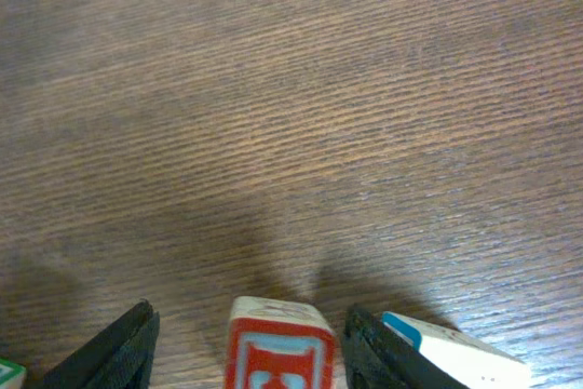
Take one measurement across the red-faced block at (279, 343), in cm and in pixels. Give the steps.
True span ≈ 2.8 cm
Edge pixels: (228, 343), (334, 343)
Span in pixels = 334 - 228 = 106 px
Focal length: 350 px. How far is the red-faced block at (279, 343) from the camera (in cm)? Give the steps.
Distance from the camera = focal length × true span / span in pixels = 350 × 2.8 / 106 = 9.2 cm
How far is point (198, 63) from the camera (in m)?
0.139
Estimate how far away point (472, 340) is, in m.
0.113
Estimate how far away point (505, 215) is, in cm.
13.0
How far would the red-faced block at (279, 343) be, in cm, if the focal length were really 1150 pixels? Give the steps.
Distance from the camera = focal length × true span / span in pixels = 1150 × 2.8 / 106 = 30.4 cm
